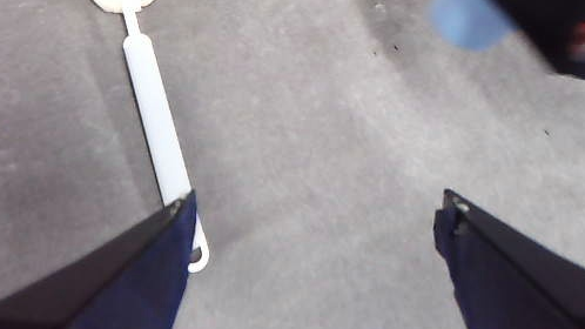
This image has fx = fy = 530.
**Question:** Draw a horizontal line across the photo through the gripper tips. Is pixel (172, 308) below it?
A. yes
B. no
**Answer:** A. yes

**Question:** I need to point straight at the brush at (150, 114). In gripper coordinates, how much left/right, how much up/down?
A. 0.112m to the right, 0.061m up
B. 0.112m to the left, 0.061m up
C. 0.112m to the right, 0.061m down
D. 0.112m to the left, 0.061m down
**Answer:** D. 0.112m to the left, 0.061m down

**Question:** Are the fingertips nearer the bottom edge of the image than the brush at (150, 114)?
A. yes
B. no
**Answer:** A. yes

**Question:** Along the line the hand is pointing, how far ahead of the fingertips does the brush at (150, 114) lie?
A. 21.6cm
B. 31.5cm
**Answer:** A. 21.6cm

